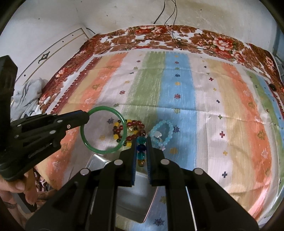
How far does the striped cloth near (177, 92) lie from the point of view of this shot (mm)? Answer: About 346 millimeters.
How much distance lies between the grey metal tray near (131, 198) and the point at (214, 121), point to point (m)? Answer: About 0.30 meters.
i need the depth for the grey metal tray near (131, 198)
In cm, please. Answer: About 19 centimeters.
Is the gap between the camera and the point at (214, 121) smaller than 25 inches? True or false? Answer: True.
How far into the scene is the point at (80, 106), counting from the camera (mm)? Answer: About 378 millimeters.
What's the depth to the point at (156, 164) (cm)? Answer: About 8 centimeters.
